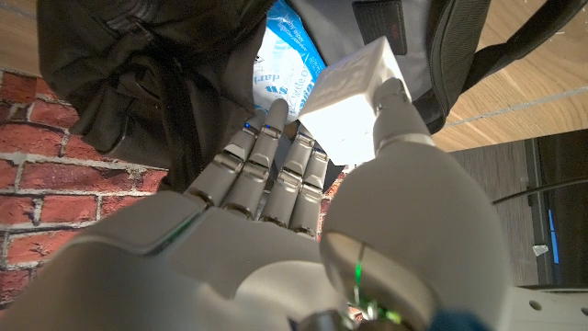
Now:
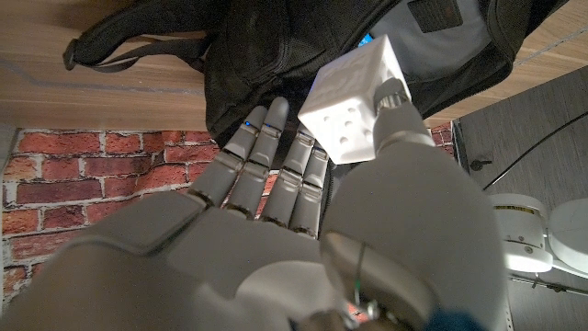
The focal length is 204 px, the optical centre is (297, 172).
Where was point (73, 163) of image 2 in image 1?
out of view
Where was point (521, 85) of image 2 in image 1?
[446, 146]
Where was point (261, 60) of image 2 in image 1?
out of view
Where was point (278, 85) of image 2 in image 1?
[150, 42]
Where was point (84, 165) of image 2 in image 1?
out of view
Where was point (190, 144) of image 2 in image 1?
hidden
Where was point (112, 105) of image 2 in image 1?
out of view
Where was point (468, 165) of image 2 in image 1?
hidden
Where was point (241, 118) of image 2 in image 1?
[97, 79]
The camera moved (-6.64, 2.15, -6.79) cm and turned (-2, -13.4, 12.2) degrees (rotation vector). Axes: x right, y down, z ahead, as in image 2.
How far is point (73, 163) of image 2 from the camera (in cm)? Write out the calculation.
Match in image 1: out of view, so can't triangulate
Depth by eye ≈ 61.8 cm
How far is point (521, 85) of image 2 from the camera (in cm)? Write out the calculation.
Match in image 1: (446, 146)
Lens distortion: small, but non-square pixels can throw off triangulation
Depth by eye ≈ 57.8 cm
